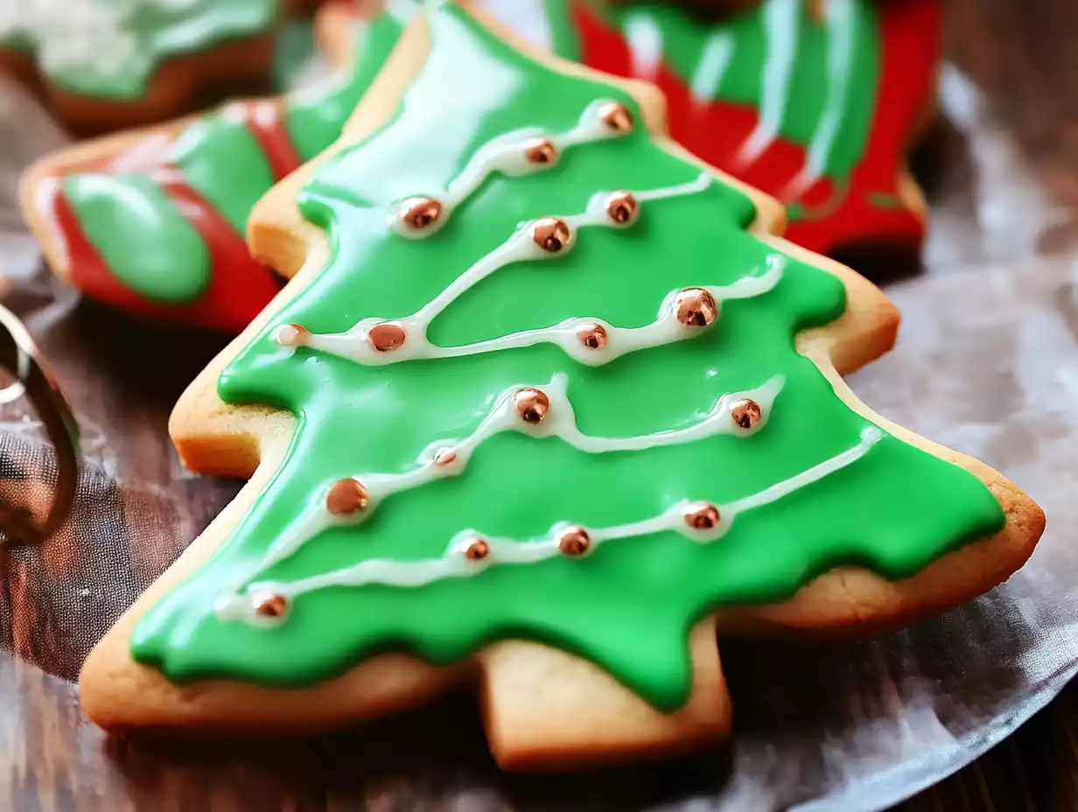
the surface at [346, 13] to the surface at [201, 459] straight line: 6.7 cm
est. distance the surface at [106, 248] to the white icing garland located at [533, 550]: 6.1 cm
more distant of the white icing garland located at [533, 550] / the surface at [346, 13]: the surface at [346, 13]
the surface at [47, 673] distance to camera: 15.2 cm
viewer distance to the surface at [201, 459]: 15.5 cm
measured depth of the surface at [106, 248]: 17.3 cm
